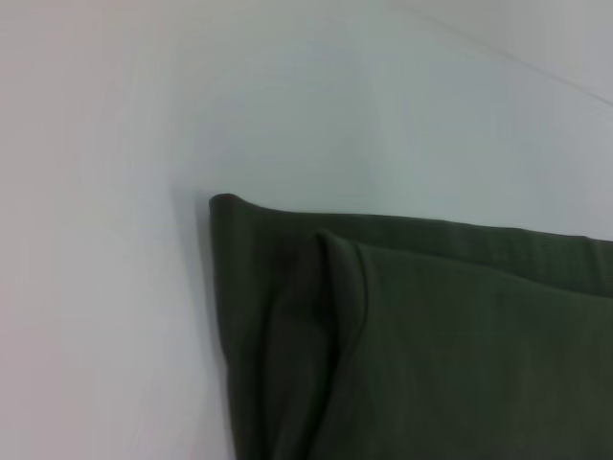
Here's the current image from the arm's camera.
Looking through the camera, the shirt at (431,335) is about 26.8 centimeters away.
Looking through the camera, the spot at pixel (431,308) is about 27.5 centimeters away.
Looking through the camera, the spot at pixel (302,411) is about 21.7 centimeters away.
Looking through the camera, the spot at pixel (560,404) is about 30.2 centimeters away.
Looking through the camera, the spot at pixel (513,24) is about 45.7 centimeters away.
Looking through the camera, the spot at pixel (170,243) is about 21.7 centimeters away.
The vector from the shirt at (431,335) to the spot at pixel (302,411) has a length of 8.1 centimeters.
